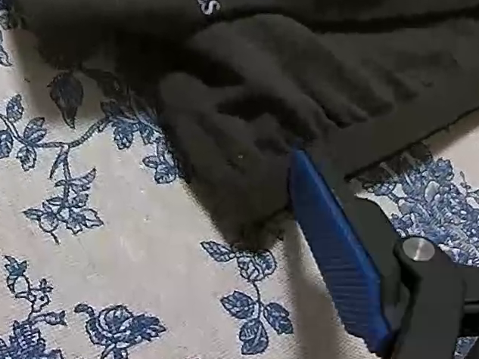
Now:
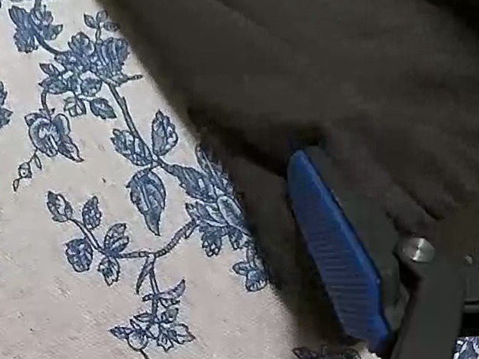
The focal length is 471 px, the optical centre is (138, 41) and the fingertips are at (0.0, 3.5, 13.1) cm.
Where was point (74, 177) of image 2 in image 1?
[2, 78]
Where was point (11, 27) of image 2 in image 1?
out of view
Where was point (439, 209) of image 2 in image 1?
[345, 116]
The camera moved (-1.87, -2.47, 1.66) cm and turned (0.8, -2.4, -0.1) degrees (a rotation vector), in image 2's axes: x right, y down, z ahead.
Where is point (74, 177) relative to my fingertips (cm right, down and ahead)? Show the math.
Match in image 1: (2, 78)
Lens distortion: small
Without the rotation = (2, 78) rotated by (-0.8, 2.4, 0.1) degrees = (23, 84)
Shift in y = 84 − 177 = -93 px
Pixels from centre = 84 − 41 = 43 px
Depth = (focal length × move down − pixels from centre × move ahead) ÷ shift = (471 × (-2.47) − 43 × 1.66) ÷ (-93) = (-1163.37 − 71.38) ÷ (-93) = -1234.75 ÷ (-93) = 13.3 cm
Right of the camera = (x − centre x) × depth ÷ focal length = (74 − 138) × 13.3 ÷ 471 = -1.8 cm
Down from the camera = (y − centre y) × depth ÷ focal length = (177 − 41) × 13.3 ÷ 471 = 3.8 cm
From the fingertips = (right, down, depth) − fingertips = (-1.8, 3.8, 13.3) − (0.0, 3.5, 13.1) = (-1.8, 0.3, 0.2) cm
Would closing now pinch that exact spot? yes
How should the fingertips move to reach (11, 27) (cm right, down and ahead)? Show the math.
Match in image 1: out of view, so can't triangulate
Depth by eye ≈ 16.5 cm
Right of the camera = (x − centre x) × depth ÷ focal length = (11 − 138) × 16.5 ÷ 471 = -4.4 cm
Down from the camera = (y − centre y) × depth ÷ focal length = (27 − 41) × 16.5 ÷ 471 = -0.5 cm
From the fingertips = (right, down, depth) − fingertips = (-4.4, -0.5, 16.5) − (0.0, 3.5, 13.1) = (-4.4, -4.0, 3.4) cm
Would closing now pinch that exact spot? no
